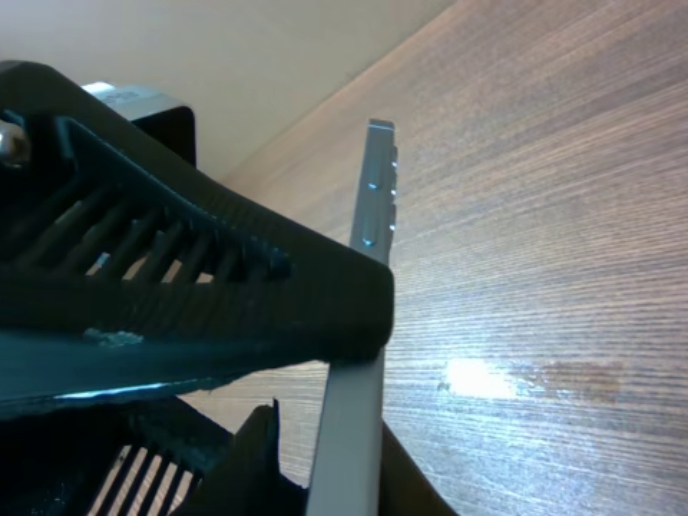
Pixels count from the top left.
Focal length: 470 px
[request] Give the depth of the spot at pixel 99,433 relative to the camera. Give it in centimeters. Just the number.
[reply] 11.9
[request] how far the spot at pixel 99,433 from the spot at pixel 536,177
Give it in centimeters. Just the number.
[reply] 25.5
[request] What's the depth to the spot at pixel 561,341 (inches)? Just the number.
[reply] 8.6
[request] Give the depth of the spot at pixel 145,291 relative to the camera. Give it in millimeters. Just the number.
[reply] 53
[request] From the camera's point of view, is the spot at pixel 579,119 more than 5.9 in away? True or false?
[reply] true
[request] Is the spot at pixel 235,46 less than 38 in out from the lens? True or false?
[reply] true
